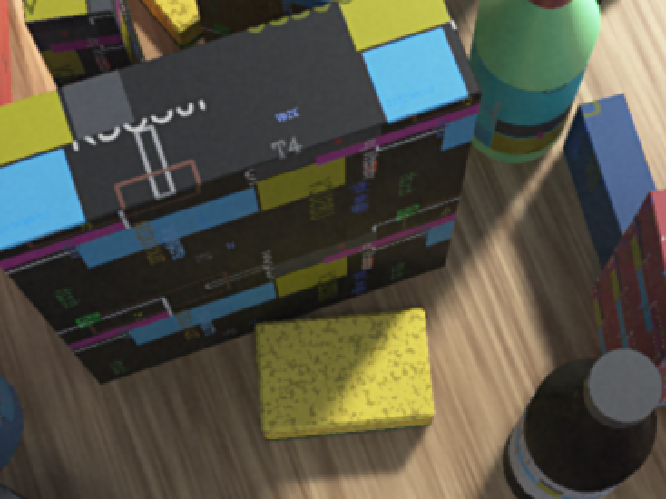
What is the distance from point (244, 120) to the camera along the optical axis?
0.628 metres

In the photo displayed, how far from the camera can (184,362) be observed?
88.5 centimetres

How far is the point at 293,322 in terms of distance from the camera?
0.858 metres

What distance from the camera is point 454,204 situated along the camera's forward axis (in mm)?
777

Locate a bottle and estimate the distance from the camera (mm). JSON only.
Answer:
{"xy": [532, 51], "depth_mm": 769}

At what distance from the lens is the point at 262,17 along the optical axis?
76.7 centimetres

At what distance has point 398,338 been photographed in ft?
2.803

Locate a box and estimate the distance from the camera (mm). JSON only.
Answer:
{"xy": [231, 178], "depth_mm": 628}

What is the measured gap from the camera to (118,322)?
2.533 ft

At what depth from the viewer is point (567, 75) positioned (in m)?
0.788
